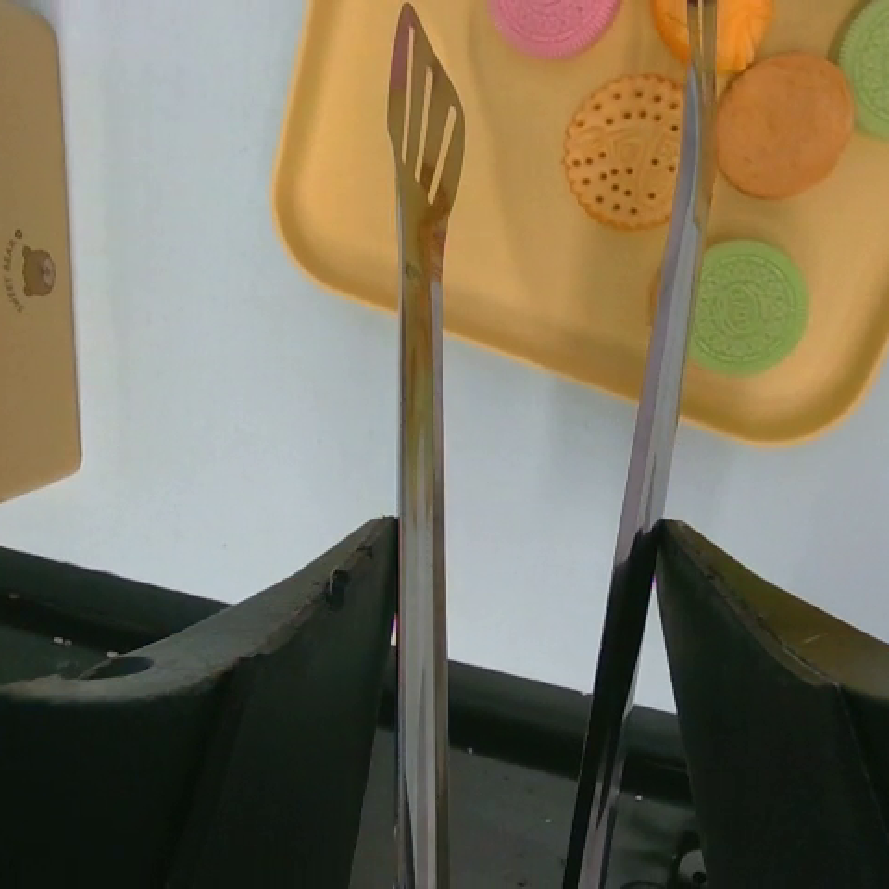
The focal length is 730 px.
Input: In a horizontally flipped copy of this photo, which side of the orange cookie located at column 786, row 115 would the pink cookie located at column 547, row 28 be on: right or left?
Output: Right
Input: To fix the centring error on the orange cookie located at column 786, row 115, should the camera be rotated left or right?
Output: Right
